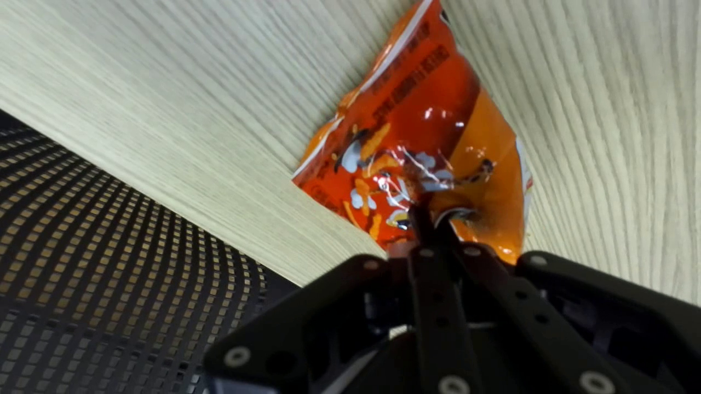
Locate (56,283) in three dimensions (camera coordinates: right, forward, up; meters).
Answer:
(-0.316, 0.424, -0.097)

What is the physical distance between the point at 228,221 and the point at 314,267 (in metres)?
0.081

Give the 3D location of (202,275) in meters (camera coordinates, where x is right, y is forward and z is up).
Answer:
(-0.194, 0.511, -0.106)

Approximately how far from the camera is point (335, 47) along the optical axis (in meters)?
0.160

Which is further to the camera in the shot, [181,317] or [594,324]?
[181,317]

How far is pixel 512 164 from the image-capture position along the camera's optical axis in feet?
0.458

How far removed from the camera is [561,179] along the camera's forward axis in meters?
0.216

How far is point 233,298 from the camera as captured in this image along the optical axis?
1.663 ft

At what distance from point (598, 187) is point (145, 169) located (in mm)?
253

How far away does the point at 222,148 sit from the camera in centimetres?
20.9

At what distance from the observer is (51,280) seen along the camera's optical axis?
1.384 ft

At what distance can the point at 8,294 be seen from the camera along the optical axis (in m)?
0.396

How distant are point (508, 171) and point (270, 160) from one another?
125mm

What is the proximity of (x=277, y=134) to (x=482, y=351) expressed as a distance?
146mm

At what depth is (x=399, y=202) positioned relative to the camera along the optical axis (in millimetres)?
159

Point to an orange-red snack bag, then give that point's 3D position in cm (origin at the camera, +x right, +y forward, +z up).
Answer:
(421,126), at (2.4, 14.1, 2.3)

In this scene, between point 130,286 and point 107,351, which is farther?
point 130,286

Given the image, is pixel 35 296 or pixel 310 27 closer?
pixel 310 27
